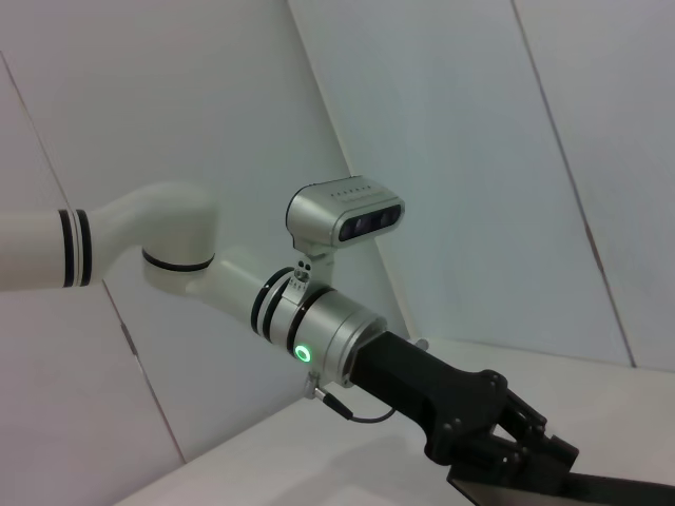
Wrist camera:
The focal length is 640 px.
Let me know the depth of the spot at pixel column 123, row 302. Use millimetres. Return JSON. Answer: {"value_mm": 841}
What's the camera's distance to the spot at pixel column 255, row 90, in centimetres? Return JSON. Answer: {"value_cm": 91.9}
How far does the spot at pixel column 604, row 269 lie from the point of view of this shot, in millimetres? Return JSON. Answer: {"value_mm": 677}
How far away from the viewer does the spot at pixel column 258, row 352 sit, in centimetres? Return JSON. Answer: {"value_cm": 93.1}
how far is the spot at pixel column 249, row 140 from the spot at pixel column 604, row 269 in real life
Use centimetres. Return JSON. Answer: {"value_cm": 50.8}
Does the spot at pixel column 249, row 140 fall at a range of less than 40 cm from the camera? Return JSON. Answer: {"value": false}
